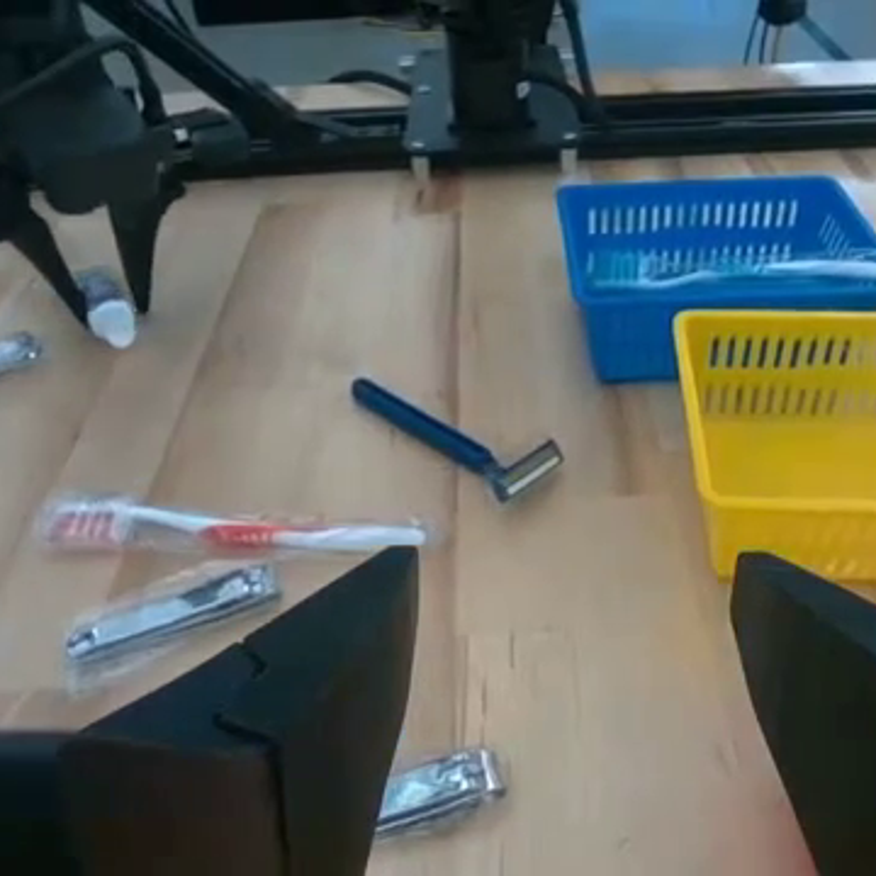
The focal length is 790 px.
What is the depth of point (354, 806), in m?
0.079
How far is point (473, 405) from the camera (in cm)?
38.9
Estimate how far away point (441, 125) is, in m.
0.580
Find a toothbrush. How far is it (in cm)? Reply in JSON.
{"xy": [88, 521], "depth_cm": 33.7}
